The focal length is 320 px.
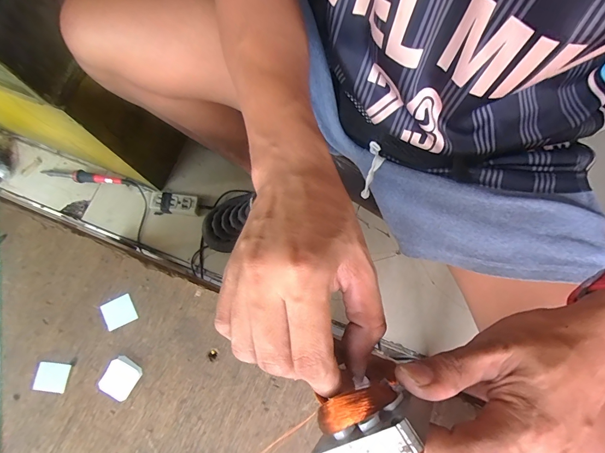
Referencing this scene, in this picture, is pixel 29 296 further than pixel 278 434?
Yes

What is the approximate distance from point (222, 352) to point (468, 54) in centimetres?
28.0

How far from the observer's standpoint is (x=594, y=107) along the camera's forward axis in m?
0.351

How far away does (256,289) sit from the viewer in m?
0.161

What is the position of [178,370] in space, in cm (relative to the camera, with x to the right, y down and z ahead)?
(-8.6, 10.0, 21.7)

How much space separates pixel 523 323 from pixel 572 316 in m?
0.028

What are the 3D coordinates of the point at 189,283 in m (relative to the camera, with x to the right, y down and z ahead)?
(-0.084, 0.042, 0.234)

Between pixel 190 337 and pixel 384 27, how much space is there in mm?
272

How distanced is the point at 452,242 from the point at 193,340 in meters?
0.327

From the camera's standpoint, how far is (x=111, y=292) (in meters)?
0.232

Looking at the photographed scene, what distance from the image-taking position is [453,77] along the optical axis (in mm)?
269

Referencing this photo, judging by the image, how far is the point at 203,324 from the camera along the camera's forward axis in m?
0.226

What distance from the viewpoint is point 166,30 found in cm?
36.6

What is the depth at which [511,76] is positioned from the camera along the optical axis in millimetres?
240

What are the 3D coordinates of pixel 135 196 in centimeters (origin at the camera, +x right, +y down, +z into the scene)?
(-40.4, -7.2, 77.5)

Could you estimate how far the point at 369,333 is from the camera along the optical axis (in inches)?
7.01

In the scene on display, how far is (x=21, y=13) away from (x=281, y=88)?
14.27 inches

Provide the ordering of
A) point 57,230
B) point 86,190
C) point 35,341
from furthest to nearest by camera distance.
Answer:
1. point 86,190
2. point 57,230
3. point 35,341

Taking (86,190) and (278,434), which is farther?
(86,190)

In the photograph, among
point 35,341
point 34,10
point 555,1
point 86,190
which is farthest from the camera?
point 86,190

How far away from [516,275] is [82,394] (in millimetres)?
422

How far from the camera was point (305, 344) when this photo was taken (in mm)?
151
